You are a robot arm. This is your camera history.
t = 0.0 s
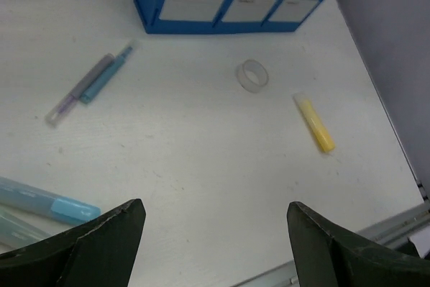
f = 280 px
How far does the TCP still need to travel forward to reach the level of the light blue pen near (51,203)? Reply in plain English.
Close to 7.2 cm.
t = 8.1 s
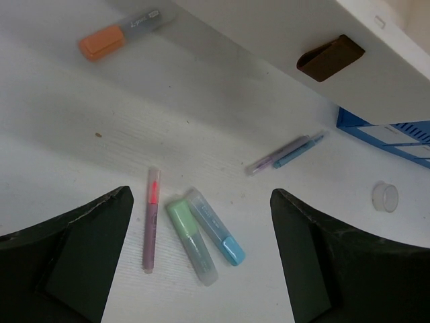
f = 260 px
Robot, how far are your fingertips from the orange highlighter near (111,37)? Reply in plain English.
I estimate 22.3 cm.
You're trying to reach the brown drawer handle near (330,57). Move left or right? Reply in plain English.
Going by the photo, right.
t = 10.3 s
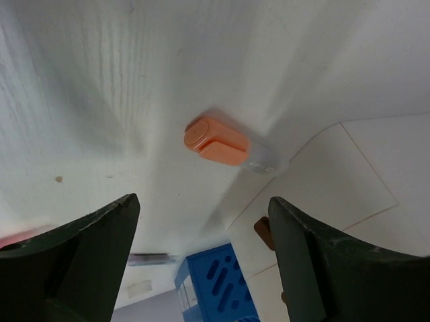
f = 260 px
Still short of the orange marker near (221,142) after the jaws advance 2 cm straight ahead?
yes
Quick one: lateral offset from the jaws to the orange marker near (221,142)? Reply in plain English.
For the orange marker near (221,142): 1.2 cm right.
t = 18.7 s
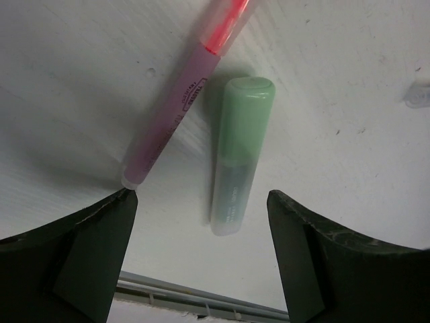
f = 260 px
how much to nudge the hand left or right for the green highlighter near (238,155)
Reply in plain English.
About 2.0 cm right.
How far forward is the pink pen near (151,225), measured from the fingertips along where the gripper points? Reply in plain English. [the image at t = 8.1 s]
About 5.6 cm.
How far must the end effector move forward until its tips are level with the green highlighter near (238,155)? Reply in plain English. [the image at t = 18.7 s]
Approximately 0.8 cm.
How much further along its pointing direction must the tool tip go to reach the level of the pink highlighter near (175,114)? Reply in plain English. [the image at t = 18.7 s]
I'd say 1.4 cm.
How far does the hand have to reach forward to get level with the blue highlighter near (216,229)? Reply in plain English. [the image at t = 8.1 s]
Roughly 6.7 cm.
